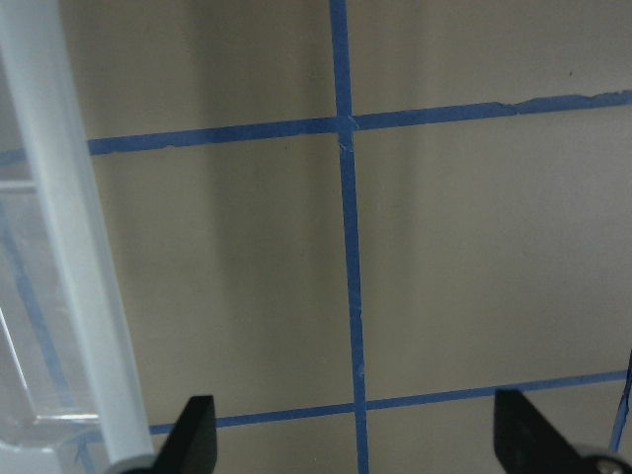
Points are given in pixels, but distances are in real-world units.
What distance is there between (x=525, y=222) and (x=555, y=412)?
19.4 cm

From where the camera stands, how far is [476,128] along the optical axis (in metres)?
0.308

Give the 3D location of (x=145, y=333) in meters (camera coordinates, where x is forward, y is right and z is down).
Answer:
(0.352, -0.132, 0.074)

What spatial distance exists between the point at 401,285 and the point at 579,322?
0.156 metres

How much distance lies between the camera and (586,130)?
1.031 feet

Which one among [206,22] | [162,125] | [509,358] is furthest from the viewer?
[509,358]

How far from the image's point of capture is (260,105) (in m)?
0.293

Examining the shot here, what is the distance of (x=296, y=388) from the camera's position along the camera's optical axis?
1.251ft

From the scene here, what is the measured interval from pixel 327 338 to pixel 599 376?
0.805 ft

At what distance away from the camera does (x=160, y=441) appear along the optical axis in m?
0.394

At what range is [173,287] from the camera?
33.8 cm

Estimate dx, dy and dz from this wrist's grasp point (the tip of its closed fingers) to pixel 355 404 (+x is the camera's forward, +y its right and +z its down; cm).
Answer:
(23.2, 2.1, 8.5)

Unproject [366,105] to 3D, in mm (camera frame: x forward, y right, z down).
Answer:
(298, 32, -85)

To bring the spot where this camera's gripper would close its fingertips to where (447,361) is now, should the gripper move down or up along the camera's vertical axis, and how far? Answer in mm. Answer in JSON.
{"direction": "down", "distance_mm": 46}

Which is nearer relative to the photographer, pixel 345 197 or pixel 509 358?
pixel 345 197

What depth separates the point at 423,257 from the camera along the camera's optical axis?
0.343m

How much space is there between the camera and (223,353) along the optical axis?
0.363 m

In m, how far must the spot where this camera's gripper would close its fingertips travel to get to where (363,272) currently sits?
0.188

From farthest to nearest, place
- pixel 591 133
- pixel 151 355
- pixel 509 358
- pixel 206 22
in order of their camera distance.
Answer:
pixel 509 358 > pixel 151 355 > pixel 591 133 > pixel 206 22

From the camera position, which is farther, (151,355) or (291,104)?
(151,355)

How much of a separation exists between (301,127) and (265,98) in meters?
0.030

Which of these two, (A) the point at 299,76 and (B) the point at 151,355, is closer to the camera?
(A) the point at 299,76

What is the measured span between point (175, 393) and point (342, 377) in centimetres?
13.7

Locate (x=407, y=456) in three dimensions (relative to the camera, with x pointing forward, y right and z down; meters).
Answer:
(0.420, 0.082, 0.201)

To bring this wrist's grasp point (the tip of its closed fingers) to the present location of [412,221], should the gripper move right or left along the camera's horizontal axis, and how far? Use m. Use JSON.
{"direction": "right", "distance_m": 0.056}

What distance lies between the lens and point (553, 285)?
1.181ft

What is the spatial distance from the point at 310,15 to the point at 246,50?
4.4 centimetres
